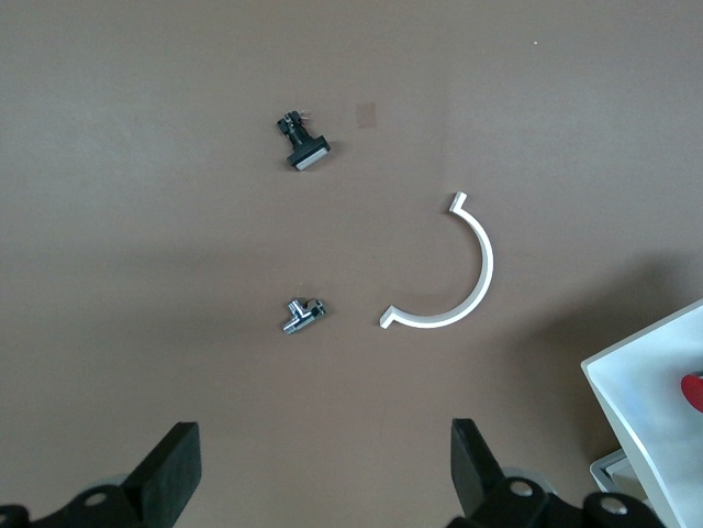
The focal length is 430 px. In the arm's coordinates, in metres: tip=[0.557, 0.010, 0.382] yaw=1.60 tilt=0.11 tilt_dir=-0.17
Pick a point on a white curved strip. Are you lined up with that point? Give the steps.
White curved strip: pixel (465, 308)
Spot straight below the gripper: (353, 257)
Offset right in the picture ≈ 0.141 m
Offset up in the picture ≈ -0.065 m
Picture right, in the arm's axes = (cos(yaw), sin(yaw)) = (cos(1.60), sin(1.60)) = (-0.029, 1.000)
Picture up, in the arm's axes = (-sin(yaw), cos(yaw)) = (-1.000, -0.029)
Move = offset right · picture right + offset up · picture up = 0.141 · (-0.029, 1.000) + (-0.065) · (-1.000, -0.029) = (0.061, 0.143) m
Target = tip + move = (0.557, 0.010) + (0.061, 0.143) = (0.618, 0.153) m
Distance to move = √(0.061² + 0.143²) = 0.155 m
Lined up (within 0.02 m)? 0.155 ≥ 0.02, so no
